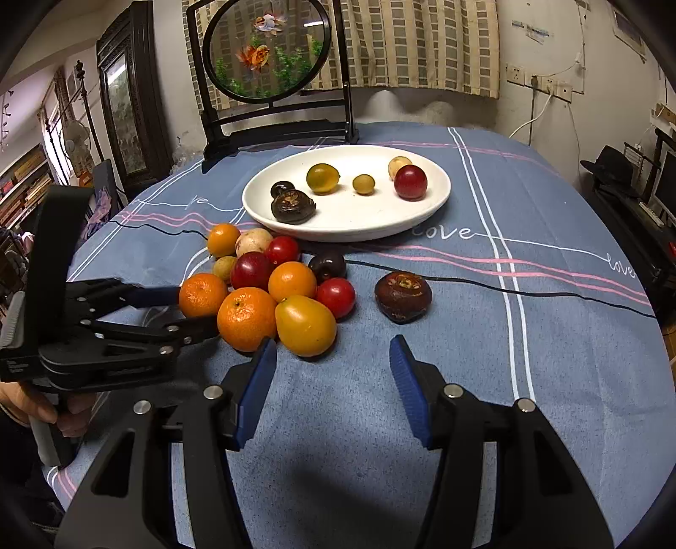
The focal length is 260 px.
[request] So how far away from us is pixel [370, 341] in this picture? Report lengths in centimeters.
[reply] 17.3 centimeters
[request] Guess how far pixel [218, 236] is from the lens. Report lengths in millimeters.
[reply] 251 millimeters
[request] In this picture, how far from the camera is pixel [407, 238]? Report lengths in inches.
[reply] 9.6 inches
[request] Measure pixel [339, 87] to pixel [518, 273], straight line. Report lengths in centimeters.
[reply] 97.6 centimeters
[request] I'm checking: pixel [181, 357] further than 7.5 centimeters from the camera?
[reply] yep
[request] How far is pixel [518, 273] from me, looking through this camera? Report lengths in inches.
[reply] 7.4 inches
